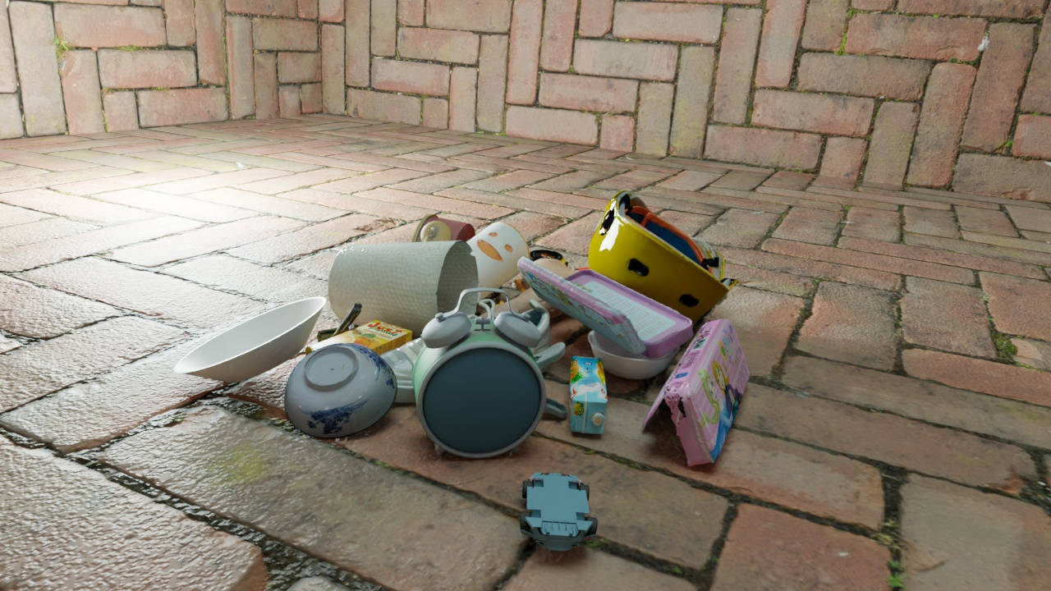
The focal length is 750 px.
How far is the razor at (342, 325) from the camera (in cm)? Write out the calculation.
Opposite edges: (317, 341), (362, 306)
Real span across the view ≈ 6.8 cm
Span in pixels = √((362 − 317)² + (341 − 306)²) = 57 px
Distance from the camera = focal length × real span / span in pixels = 750 × 6.8 / 57 = 89.5 cm
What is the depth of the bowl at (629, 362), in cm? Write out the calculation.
Opposite edges: (587, 338), (673, 358)
Real span across the view ≈ 10.8 cm
Span in pixels = √((673 − 587)² + (358 − 338)²) = 88 px
Distance from the camera = focal length × real span / span in pixels = 750 × 10.8 / 88 = 92.0 cm
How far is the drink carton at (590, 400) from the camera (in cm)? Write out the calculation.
Opposite edges: (590, 357), (586, 434)
Real span across the view ≈ 8.4 cm
Span in pixels = √((590 − 586)² + (434 − 357)²) = 77 px
Distance from the camera = focal length × real span / span in pixels = 750 × 8.4 / 77 = 81.8 cm
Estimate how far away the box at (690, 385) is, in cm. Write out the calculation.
Opposite edges: (727, 319), (691, 466)
Real span across the view ≈ 16.4 cm
Span in pixels = √((727 − 691)² + (466 − 319)²) = 151 px
Distance from the camera = focal length × real span / span in pixels = 750 × 16.4 / 151 = 81.5 cm
